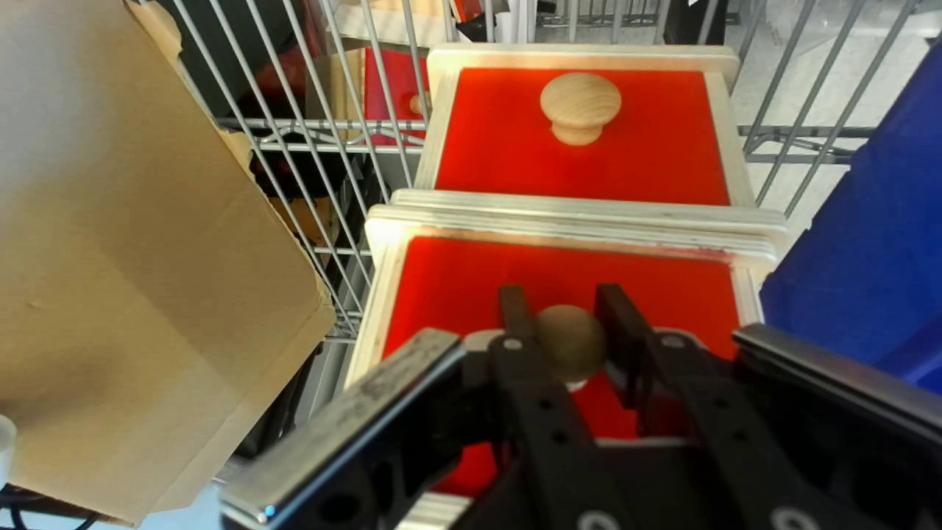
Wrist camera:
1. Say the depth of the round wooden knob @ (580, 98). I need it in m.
roughly 0.22 m
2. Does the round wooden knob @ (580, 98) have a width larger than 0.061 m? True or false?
false
